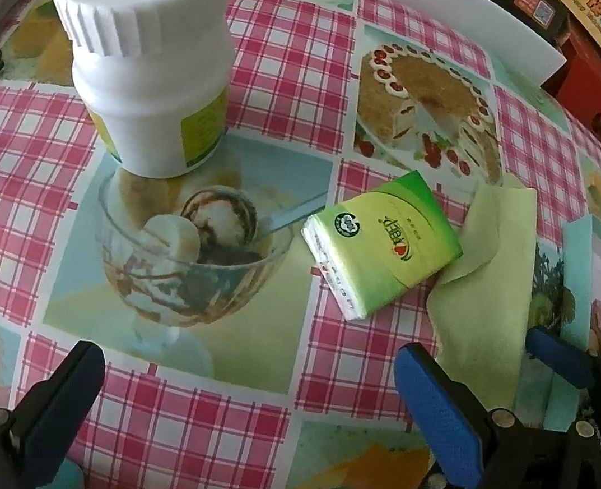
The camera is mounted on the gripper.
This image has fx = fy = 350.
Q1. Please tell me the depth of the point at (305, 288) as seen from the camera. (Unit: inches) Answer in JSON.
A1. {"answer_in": 5.9}

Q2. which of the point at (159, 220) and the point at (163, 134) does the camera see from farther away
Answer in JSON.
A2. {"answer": "point at (159, 220)"}

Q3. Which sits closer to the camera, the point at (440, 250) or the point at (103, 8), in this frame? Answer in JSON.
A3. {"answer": "point at (103, 8)"}

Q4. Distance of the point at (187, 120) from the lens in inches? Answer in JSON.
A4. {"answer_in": 4.1}

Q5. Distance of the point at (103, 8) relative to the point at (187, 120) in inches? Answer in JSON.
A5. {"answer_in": 2.0}

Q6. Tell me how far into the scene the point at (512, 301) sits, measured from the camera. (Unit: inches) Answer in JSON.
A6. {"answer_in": 6.9}

